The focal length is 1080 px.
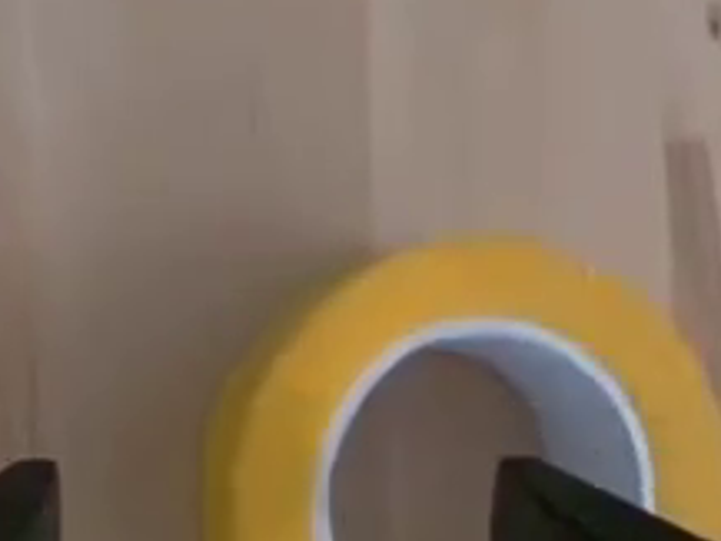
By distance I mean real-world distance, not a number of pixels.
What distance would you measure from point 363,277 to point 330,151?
31mm

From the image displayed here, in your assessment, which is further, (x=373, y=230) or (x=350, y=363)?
(x=373, y=230)

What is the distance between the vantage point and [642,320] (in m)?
0.134

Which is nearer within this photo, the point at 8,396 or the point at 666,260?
the point at 8,396

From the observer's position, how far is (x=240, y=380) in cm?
13.1

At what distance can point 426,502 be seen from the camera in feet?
0.492

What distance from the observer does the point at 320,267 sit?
0.488 feet

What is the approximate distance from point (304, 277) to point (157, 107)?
30 millimetres

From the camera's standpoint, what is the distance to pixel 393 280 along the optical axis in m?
0.126

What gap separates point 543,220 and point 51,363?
0.236ft

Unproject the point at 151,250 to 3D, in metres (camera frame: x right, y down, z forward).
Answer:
(-0.028, -0.003, 0.142)

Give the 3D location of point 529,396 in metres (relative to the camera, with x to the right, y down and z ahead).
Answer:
(0.022, 0.017, 0.151)

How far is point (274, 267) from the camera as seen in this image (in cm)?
14.7

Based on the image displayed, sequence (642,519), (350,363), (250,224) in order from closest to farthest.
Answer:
(642,519)
(350,363)
(250,224)

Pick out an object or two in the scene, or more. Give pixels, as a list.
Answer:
- yellow tape roll (470, 499)

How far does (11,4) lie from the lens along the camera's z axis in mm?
140

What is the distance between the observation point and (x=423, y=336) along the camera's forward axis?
12.6 cm
